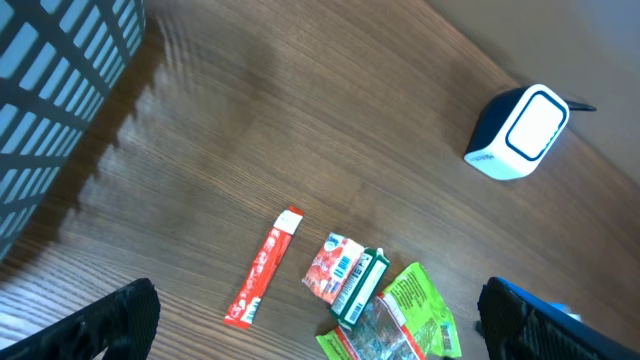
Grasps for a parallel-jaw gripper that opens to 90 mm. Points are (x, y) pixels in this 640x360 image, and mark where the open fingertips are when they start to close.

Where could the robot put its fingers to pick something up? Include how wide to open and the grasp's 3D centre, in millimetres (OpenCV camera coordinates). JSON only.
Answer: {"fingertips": [[237, 257], [293, 271]], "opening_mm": 71, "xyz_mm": [-66, 101, 389]}

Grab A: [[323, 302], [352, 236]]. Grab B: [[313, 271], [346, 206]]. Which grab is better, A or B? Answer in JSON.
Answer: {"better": "A", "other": "finger_hits_object"}

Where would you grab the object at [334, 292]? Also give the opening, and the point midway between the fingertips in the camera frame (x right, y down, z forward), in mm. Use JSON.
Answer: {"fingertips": [[307, 247], [351, 281]], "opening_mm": 74, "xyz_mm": [11, 102, 394]}

